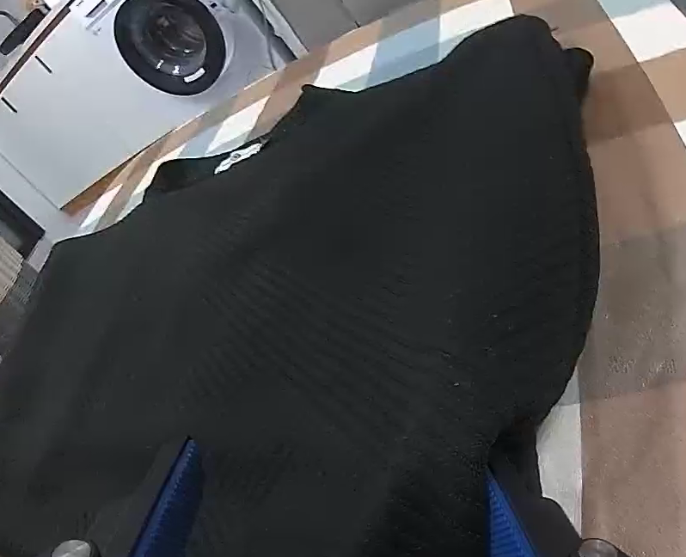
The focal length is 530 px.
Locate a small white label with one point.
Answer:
(239, 156)

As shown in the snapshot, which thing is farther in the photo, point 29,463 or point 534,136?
point 29,463

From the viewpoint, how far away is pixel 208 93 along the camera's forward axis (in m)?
2.033

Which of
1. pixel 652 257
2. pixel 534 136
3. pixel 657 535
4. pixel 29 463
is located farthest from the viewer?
pixel 29 463

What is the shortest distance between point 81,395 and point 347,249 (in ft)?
0.661

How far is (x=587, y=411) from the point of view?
5.65 inches

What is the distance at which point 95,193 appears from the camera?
8.909 ft

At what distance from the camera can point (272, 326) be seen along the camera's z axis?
0.769ft

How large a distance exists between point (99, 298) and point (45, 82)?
7.879 feet

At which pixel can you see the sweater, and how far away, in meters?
[307,329], 0.220 meters

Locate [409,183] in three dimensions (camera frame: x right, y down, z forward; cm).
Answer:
(3.1, -4.5, 24.4)

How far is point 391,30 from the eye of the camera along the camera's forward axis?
0.482m

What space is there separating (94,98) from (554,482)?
101.15 inches

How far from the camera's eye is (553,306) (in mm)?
158

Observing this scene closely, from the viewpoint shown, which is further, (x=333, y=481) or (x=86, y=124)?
(x=86, y=124)

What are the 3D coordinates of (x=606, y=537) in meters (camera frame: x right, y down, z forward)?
(0.071, 0.068, 0.115)

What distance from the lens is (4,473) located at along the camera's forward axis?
299 millimetres

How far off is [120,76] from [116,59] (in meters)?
0.086

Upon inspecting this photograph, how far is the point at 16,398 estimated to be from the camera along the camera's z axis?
14.31 inches
